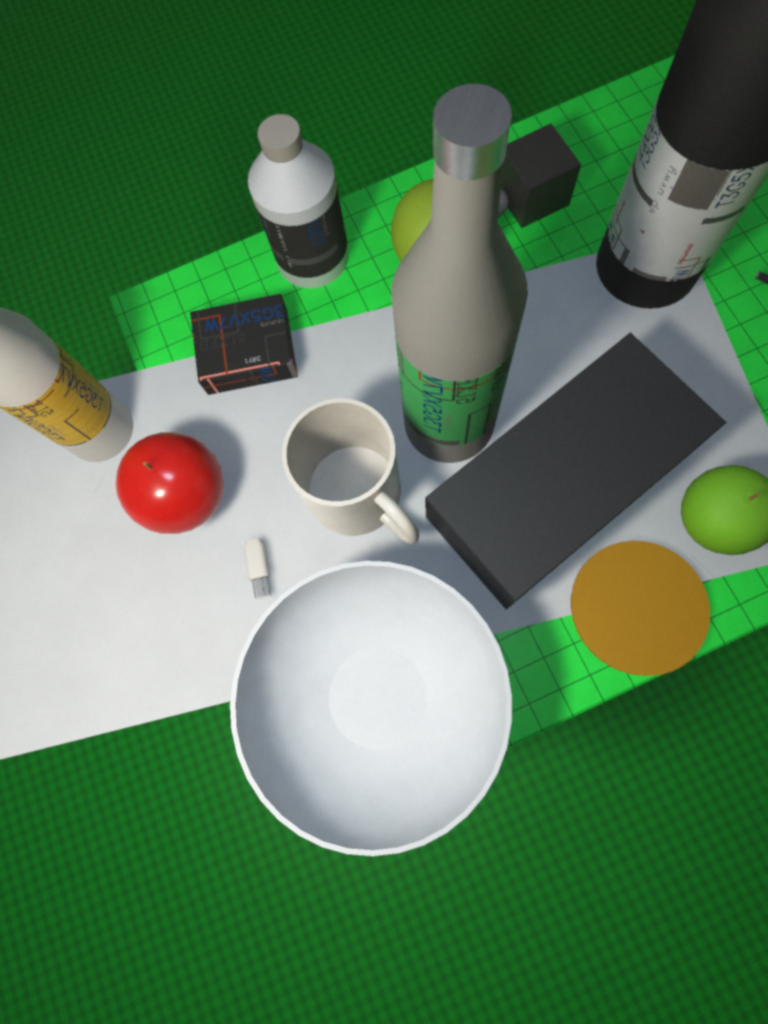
**Question:** Camera distance of the coaster seen at (640, 608)?
A: 22.9 centimetres
B: 5.1 centimetres
C: 48.4 centimetres
D: 10.8 centimetres
**Answer:** C

**Question:** Tell me the distance from the viewpoint to the bowl seen at (371, 708).
A: 47.9 centimetres
B: 32.3 centimetres
**Answer:** A

**Question:** Find the distance between the box seen at (243, 344) and the camera.
A: 510.2 centimetres
B: 241.2 centimetres
C: 53.9 centimetres
D: 114.0 centimetres
**Answer:** C

**Question:** How far from pixel (80, 267) is the mug seen at (347, 468)?
A: 379.2 centimetres
B: 120.3 centimetres
C: 213.6 centimetres
**Answer:** B

**Question:** From the camera, how far is the mug seen at (347, 468)?
A: 80.6 centimetres
B: 52.9 centimetres
**Answer:** B

**Question:** the depth at pixel (713, 773)?
A: 107.0 centimetres
B: 28.8 centimetres
C: 55.5 centimetres
**Answer:** A

**Question:** Straight-line distance, the box seen at (243, 344) to pixel (197, 471)?
A: 7.5 centimetres
B: 13.0 centimetres
**Answer:** B

**Question:** Measure how far the coaster seen at (640, 608) and the bowl seen at (371, 708) are from each other.
A: 21.6 centimetres
B: 10.6 centimetres
**Answer:** A

